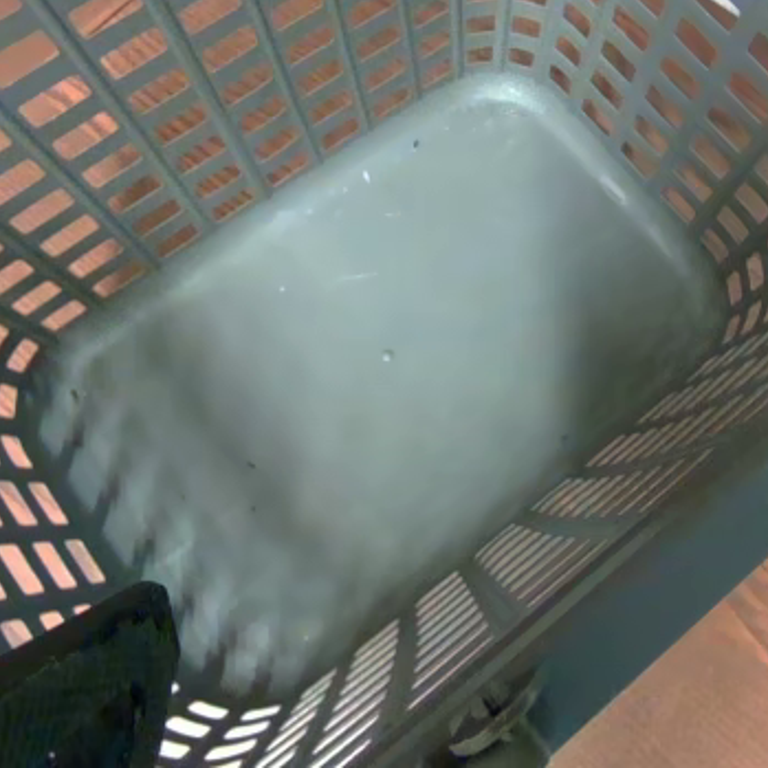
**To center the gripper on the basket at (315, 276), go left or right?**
left

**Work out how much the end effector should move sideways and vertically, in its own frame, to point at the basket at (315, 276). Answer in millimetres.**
left 97 / down 55

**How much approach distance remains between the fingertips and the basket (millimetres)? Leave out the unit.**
314

